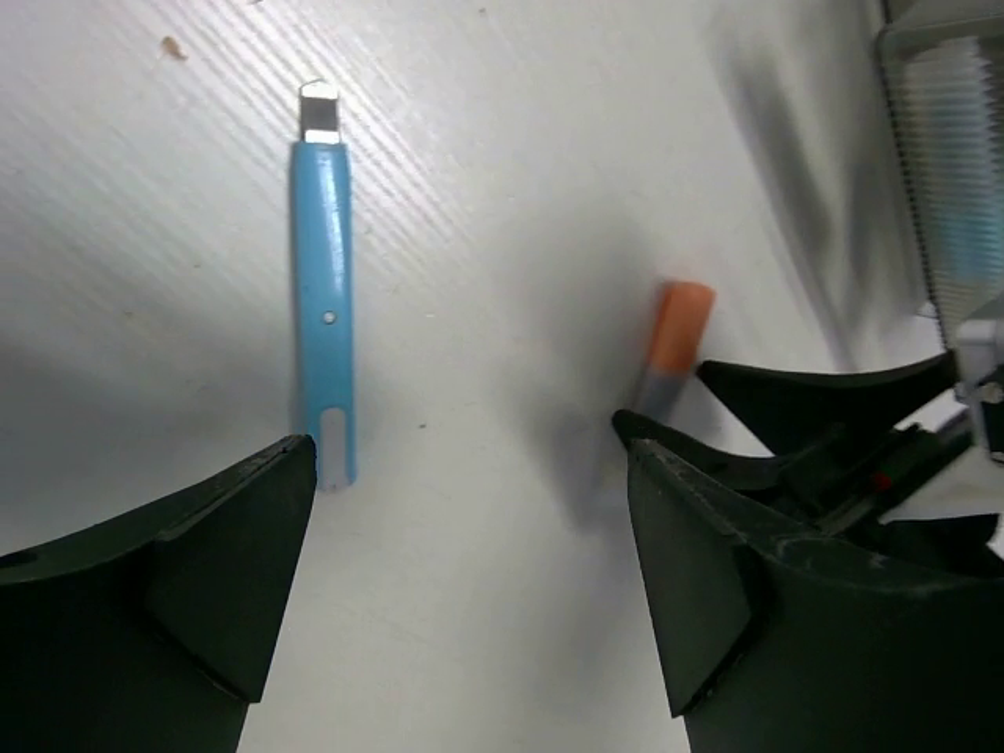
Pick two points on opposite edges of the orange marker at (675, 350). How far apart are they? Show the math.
Actual size ~ 2.4 cm
Opposite edges: (650, 344), (697, 356)
Apparent size = sqrt((697 - 650)**2 + (356 - 344)**2) = 49 px
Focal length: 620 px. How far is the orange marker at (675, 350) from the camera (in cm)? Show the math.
Depth = focal length * actual size / apparent size = 620 * 2.4 / 49 = 30.4 cm
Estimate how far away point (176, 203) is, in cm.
18.8
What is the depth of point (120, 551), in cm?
7.9
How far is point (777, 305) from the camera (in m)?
0.342
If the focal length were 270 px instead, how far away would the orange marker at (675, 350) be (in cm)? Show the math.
Depth = focal length * actual size / apparent size = 270 * 2.4 / 49 = 13.2 cm
